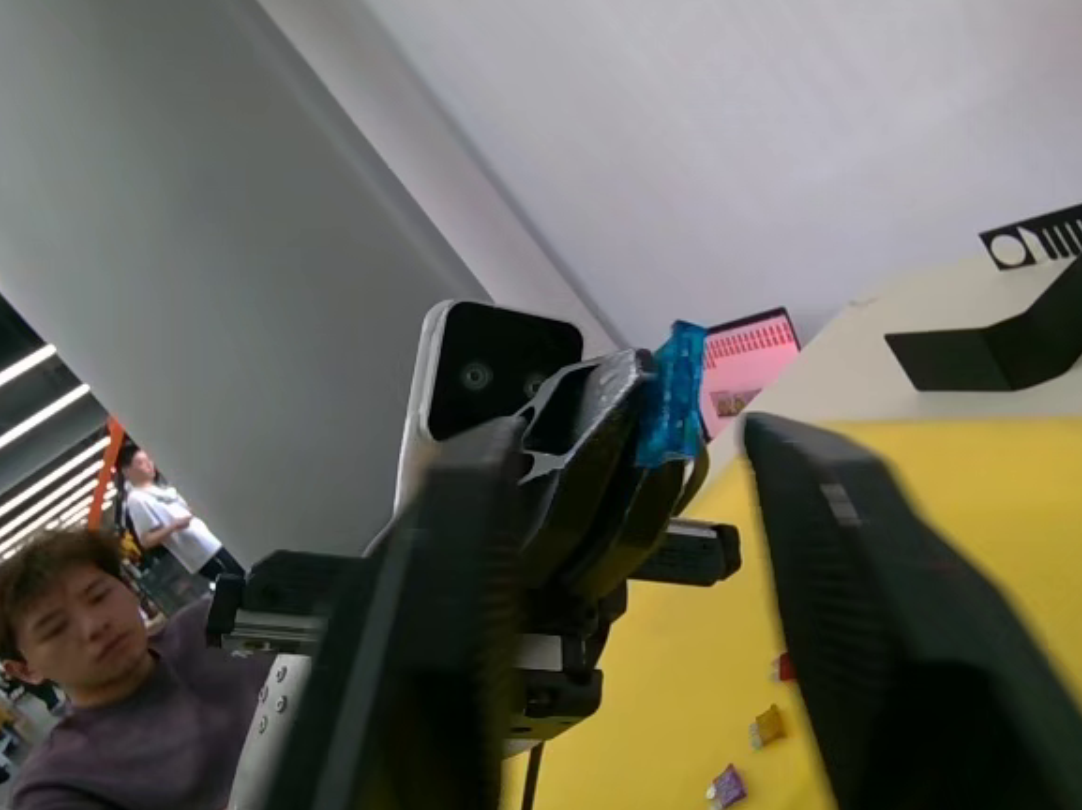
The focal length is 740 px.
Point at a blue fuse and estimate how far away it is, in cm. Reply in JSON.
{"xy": [670, 430], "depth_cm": 9.8}
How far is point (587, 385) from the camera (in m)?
0.115
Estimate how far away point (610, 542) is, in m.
0.114
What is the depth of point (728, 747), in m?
0.365
